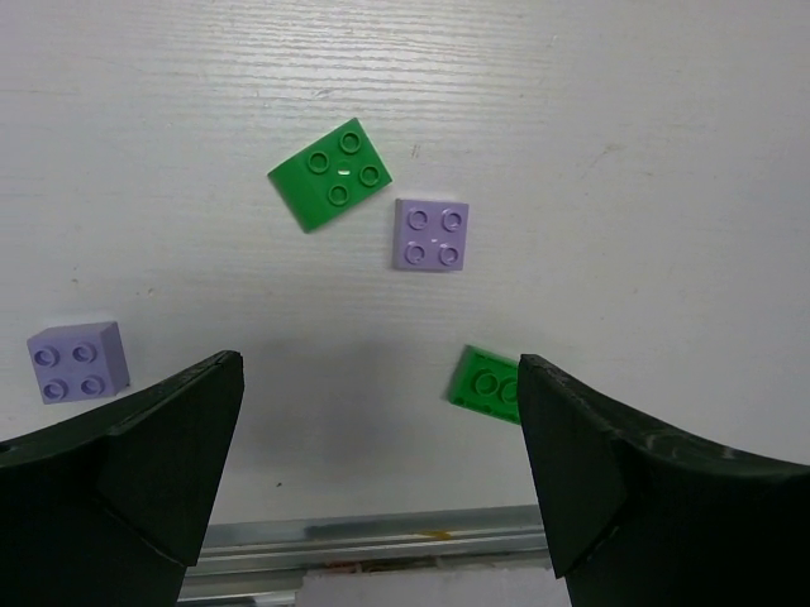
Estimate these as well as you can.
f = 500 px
Q1. Suppose something hits the light purple brick seen at (x=80, y=363) on the side next to the green lego seen at (x=338, y=171). Does the light purple brick seen at (x=80, y=363) move left or right in the image?
A: right B: left
A1. B: left

Q2. If the light purple brick seen at (x=80, y=363) and the green lego seen at (x=338, y=171) are sorted by x with reverse=True, which ends up last, the green lego seen at (x=338, y=171) or the light purple brick seen at (x=80, y=363)?
A: the green lego B: the light purple brick
A2. B: the light purple brick

